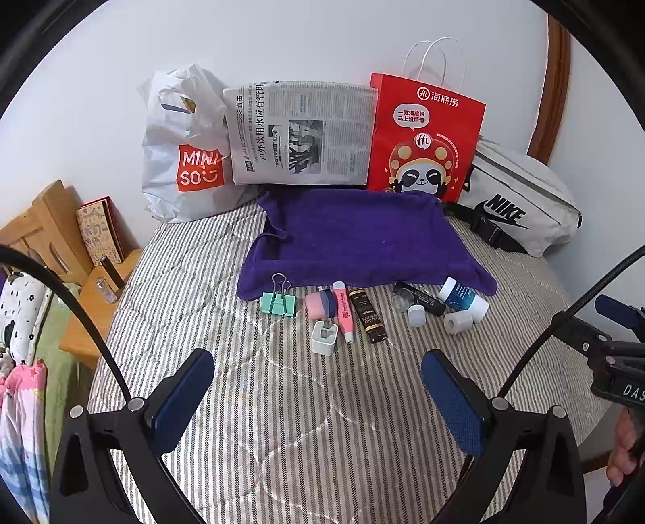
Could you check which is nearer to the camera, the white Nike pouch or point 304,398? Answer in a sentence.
The closer one is point 304,398.
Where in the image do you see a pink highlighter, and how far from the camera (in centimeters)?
344,311, 29.9 cm
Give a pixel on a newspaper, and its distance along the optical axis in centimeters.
302,133, 38.3 cm
